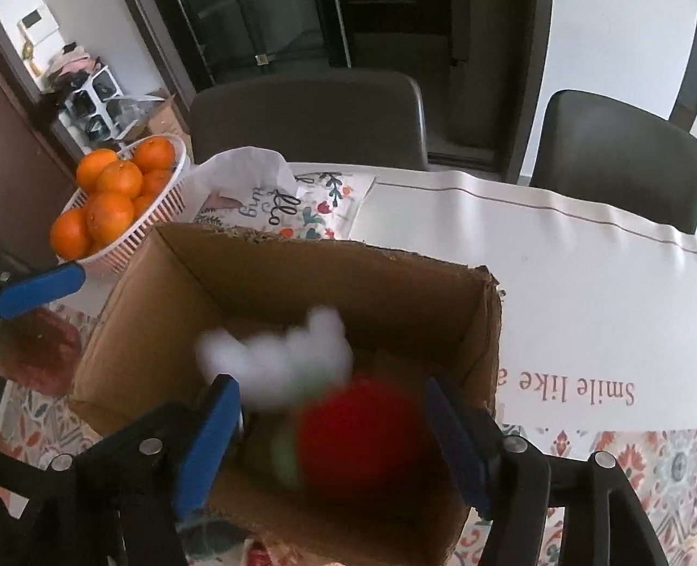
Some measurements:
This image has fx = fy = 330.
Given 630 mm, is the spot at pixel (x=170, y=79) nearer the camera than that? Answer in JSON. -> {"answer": false}
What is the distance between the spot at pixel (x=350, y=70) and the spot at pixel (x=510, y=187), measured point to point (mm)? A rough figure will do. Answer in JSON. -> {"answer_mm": 260}
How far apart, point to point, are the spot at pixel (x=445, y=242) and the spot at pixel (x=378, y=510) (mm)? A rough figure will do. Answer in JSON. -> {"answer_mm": 275}
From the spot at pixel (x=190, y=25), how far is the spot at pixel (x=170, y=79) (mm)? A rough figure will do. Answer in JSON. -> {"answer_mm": 284}
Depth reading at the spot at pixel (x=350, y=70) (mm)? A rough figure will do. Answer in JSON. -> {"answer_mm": 380}
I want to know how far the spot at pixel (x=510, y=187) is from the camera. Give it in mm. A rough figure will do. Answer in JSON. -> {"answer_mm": 386}
